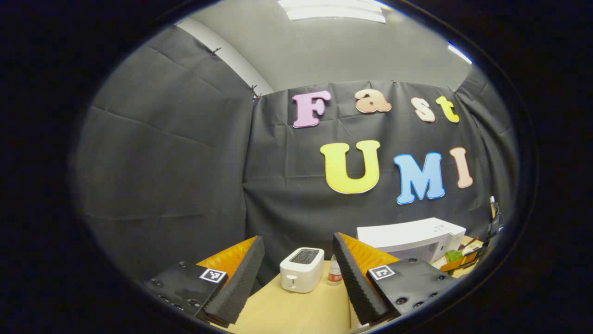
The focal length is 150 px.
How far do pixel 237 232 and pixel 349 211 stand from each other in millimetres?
673

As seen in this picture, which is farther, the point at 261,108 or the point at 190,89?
the point at 261,108

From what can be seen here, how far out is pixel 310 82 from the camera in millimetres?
2278

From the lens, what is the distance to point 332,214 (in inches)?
29.72

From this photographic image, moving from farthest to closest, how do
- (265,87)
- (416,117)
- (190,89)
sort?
1. (265,87)
2. (416,117)
3. (190,89)

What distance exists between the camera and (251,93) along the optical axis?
1.124m

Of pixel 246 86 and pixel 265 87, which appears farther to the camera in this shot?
pixel 265 87

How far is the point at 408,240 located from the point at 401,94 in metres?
1.119

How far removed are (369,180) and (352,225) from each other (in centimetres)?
29.2

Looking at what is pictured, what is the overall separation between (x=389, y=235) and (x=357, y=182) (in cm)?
38.8

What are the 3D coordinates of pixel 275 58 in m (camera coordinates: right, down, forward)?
(-0.328, -2.015, 1.732)

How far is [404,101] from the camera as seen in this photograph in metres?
0.768

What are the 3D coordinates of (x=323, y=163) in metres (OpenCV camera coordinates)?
(0.156, -0.031, 0.851)

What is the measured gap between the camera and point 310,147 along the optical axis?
0.908 metres

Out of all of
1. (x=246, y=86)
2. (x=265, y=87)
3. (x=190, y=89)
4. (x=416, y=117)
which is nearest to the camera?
(x=190, y=89)

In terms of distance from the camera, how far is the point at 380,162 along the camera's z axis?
753mm

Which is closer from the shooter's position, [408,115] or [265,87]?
[408,115]

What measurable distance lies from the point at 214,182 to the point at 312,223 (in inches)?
23.36

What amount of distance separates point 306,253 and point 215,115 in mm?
969

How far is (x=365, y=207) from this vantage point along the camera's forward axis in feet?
2.350

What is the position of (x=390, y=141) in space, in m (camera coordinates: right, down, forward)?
(0.578, -0.191, 0.760)

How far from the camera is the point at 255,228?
85.6 cm

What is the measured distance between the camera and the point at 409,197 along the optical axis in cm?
64.5
